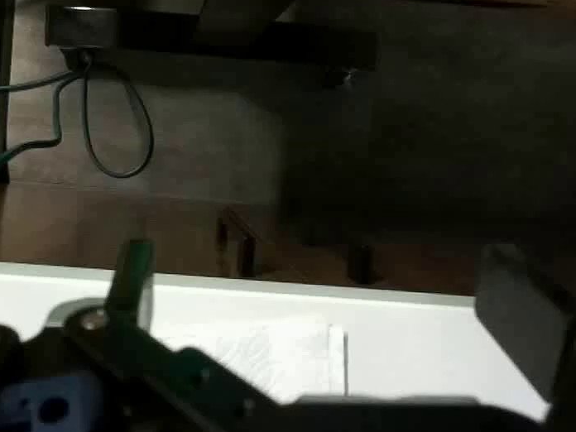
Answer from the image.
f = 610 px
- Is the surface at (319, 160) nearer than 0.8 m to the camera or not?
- No
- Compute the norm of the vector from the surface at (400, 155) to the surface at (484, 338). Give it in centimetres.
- Around 90.0 cm
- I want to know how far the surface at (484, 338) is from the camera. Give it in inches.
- Around 18.1 in
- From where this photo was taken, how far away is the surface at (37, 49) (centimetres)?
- Around 112.8 cm
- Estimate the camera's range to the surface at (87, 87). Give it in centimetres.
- Around 116.1 cm
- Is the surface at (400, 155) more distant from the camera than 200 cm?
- No
